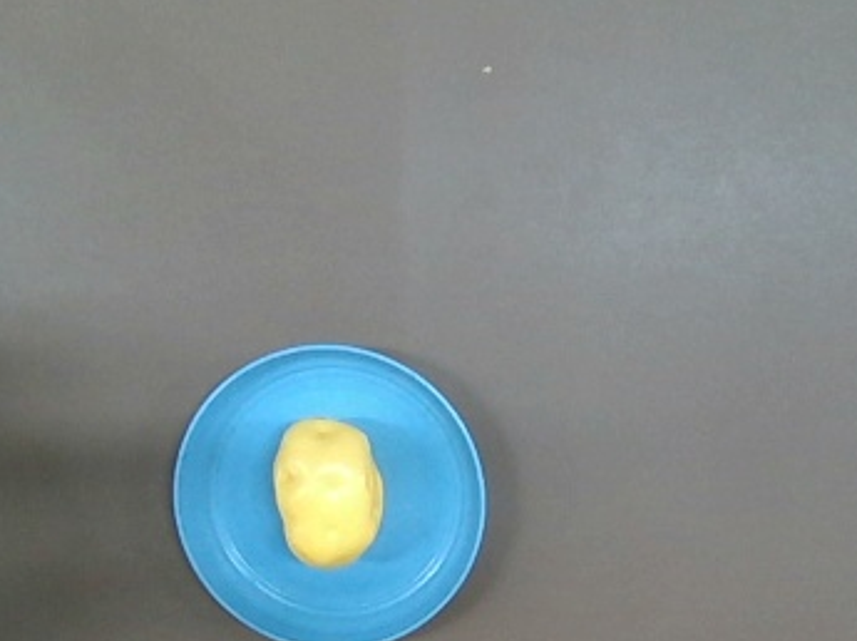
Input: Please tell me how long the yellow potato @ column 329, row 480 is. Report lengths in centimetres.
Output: It's 8.8cm long.
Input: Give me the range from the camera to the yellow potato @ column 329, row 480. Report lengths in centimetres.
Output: It's about 56.2cm away.
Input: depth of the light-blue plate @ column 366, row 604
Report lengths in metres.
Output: The depth is 0.627m.
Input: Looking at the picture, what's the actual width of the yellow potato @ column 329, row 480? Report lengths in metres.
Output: 0.063m, roughly.
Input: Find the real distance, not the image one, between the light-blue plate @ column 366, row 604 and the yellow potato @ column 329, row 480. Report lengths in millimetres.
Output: It comes to 105mm.
